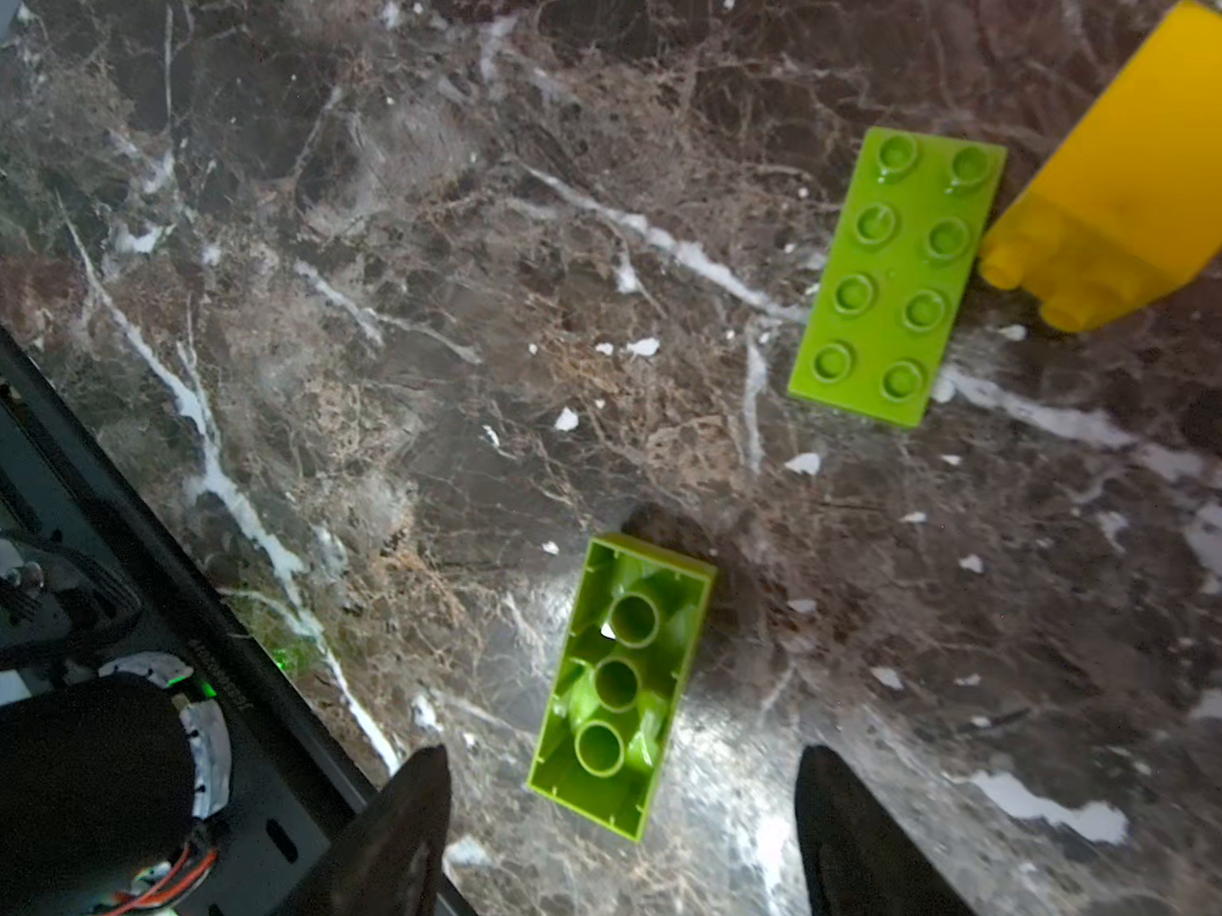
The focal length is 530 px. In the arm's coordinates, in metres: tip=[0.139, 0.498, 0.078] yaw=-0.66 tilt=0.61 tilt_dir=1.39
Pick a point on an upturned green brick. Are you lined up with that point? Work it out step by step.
Upturned green brick: at (620, 686)
Going straight down, the gripper lands at: (664, 694)
Gap right in the picture ≈ -0.011 m
Gap up in the picture ≈ 0.001 m
Picture right, in the arm's axes = (cos(yaw), sin(yaw)) = (cos(-0.66), sin(-0.66)) = (0.790, -0.613)
Picture up, in the arm's axes = (-sin(yaw), cos(yaw)) = (0.613, 0.790)
Move = gap right × picture right + gap up × picture up = -0.011 × (0.790, -0.613) + 0.001 × (0.613, 0.790) = (-0.008, 0.008) m
Goal = tip + move = (0.139, 0.498) + (-0.008, 0.008) = (0.131, 0.506) m
Length of the move = √((-0.008)² + 0.008²) = 0.011 m
Lined up (within 0.02 m)? 0.011 < 0.02, so yes
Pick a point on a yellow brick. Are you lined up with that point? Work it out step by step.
Yellow brick: at (1158, 165)
Going straight down, the gripper lands at: (664, 694)
Gap right in the picture ≈ 0.097 m
Gap up in the picture ≈ 0.102 m
Picture right, in the arm's axes = (cos(yaw), sin(yaw)) = (cos(-0.66), sin(-0.66)) = (0.790, -0.613)
Picture up, in the arm's axes = (-sin(yaw), cos(yaw)) = (0.613, 0.790)
Move = gap right × picture right + gap up × picture up = 0.097 × (0.790, -0.613) + 0.102 × (0.613, 0.790) = (0.139, 0.021) m
Goal = tip + move = (0.139, 0.498) + (0.139, 0.021) = (0.278, 0.519) m
Length of the move = √(0.139² + 0.021²) = 0.141 m
Lined up (within 0.02 m)? 0.141 ≥ 0.02, so no
